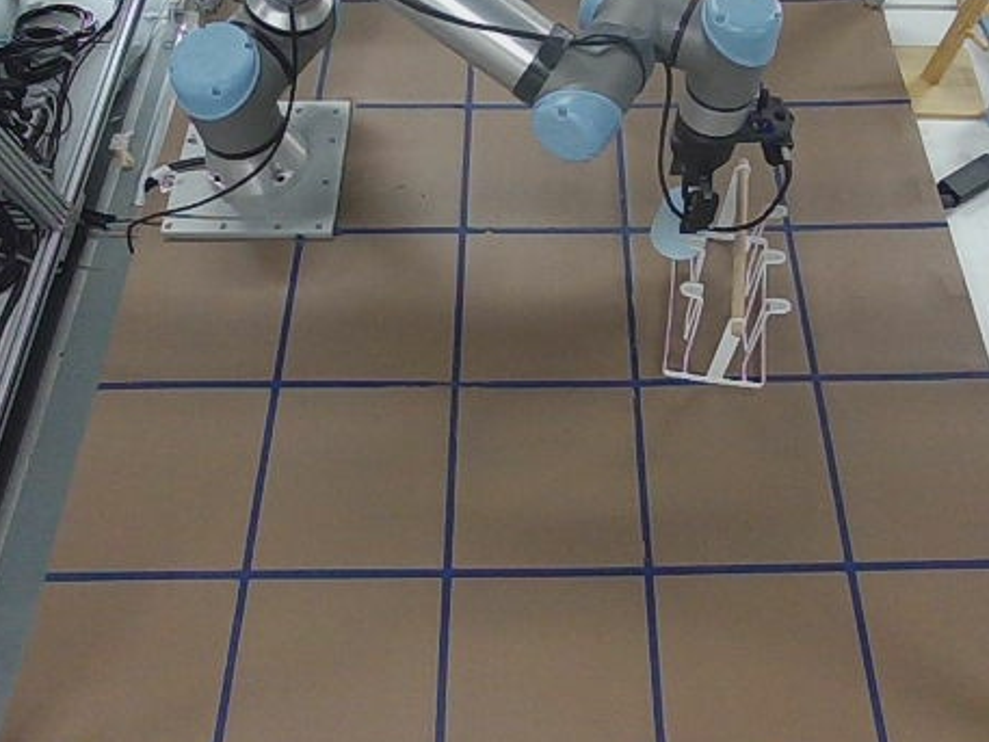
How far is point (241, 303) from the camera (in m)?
1.12
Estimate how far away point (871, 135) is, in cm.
126.1
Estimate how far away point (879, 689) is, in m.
0.88
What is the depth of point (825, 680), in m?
0.88
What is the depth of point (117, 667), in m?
0.89
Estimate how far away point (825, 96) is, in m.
1.30
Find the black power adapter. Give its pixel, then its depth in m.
(985, 169), 1.298 m
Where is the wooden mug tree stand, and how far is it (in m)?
(948, 76), 1.400 m
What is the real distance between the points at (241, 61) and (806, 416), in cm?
85.9
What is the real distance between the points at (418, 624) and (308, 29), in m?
0.77
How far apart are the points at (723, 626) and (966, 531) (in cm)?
31.9
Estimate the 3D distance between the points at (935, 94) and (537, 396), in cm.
90.5
